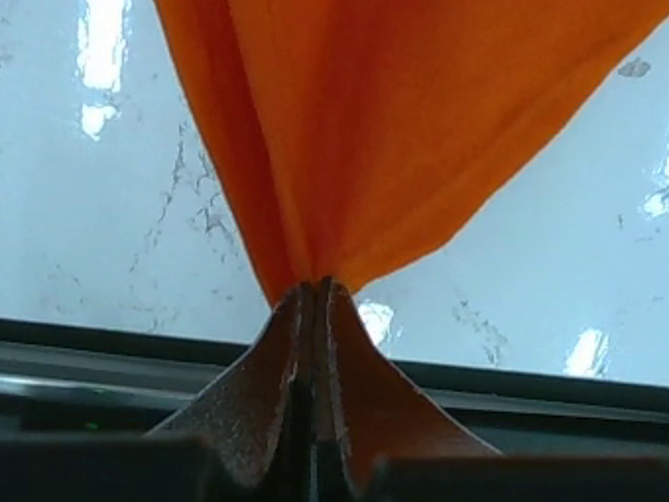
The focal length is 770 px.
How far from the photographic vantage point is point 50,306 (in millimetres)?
296

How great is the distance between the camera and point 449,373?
0.335 meters

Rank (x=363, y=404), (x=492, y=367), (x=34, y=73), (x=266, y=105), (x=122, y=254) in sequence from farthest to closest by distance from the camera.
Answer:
(x=492, y=367) → (x=122, y=254) → (x=34, y=73) → (x=266, y=105) → (x=363, y=404)

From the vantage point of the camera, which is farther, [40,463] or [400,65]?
[400,65]

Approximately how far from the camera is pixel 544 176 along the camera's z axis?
0.926ft

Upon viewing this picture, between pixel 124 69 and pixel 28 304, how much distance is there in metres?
0.105

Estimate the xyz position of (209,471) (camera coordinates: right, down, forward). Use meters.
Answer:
(-0.006, 0.011, 0.039)

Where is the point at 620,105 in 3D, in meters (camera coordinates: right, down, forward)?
(0.100, -0.051, 0.269)

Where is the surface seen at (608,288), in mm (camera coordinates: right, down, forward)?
(111, 15, 316)

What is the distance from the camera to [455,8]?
0.234 m

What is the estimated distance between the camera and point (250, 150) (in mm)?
230

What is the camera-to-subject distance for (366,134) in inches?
9.55

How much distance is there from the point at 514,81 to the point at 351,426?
0.642 feet

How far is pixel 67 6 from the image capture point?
23.2 centimetres

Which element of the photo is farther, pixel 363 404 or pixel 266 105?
pixel 266 105

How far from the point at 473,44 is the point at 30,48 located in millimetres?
140

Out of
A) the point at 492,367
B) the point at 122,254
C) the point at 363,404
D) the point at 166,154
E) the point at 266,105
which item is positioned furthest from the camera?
the point at 492,367

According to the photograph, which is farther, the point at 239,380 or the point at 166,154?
the point at 166,154

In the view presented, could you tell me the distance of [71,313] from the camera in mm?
299

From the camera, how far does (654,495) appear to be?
3.3 centimetres

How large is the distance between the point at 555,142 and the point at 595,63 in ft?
0.105

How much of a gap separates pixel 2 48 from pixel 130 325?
0.118 m
